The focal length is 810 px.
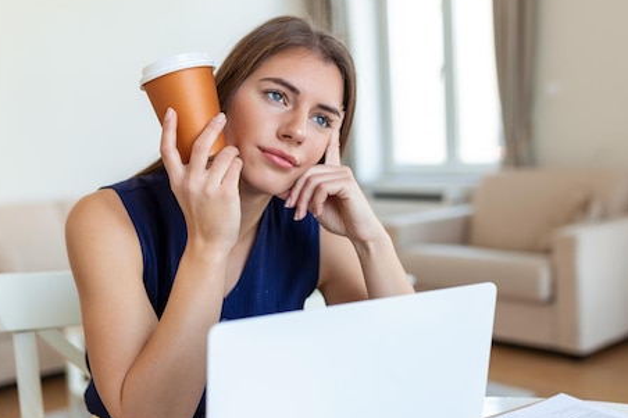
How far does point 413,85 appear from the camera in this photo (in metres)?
5.76

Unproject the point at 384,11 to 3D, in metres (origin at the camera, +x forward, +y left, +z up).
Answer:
(5.81, -0.50, 1.41)

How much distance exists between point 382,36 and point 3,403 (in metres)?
3.68

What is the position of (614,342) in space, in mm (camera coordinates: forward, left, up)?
(3829, -1425, -632)

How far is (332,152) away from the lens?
47.2 inches

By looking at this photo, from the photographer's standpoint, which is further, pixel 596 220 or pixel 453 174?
pixel 453 174

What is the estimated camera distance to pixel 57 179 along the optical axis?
4.85 metres

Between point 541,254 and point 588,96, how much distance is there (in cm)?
102

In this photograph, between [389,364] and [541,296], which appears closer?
[389,364]

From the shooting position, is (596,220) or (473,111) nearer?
(596,220)

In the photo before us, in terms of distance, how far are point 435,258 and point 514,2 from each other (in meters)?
1.62

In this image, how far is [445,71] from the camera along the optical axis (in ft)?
17.9

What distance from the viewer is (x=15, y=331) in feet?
4.18

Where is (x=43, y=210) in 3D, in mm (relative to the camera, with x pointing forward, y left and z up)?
(4461, 1502, -8)

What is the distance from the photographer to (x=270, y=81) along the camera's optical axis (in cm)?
108

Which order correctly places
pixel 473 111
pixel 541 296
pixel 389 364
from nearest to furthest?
pixel 389 364, pixel 541 296, pixel 473 111

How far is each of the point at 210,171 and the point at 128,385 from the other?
10.5 inches

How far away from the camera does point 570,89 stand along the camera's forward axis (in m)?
4.56

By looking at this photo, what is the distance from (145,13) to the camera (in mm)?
5221

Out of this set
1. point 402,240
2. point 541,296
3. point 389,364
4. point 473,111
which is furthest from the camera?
point 473,111

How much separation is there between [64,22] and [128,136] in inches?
31.2

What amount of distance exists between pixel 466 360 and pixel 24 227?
12.9ft

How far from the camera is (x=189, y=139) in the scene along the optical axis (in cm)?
96
